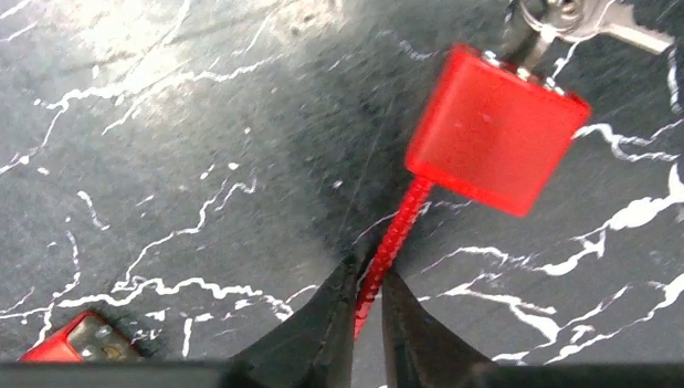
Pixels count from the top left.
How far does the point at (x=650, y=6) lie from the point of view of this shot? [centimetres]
~11.0cm
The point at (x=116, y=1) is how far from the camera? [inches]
~4.7in
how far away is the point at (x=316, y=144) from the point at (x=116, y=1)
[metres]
~0.058m
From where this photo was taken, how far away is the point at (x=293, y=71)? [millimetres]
~124mm
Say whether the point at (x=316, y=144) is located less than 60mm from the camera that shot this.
no
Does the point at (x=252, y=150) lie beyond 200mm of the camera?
no
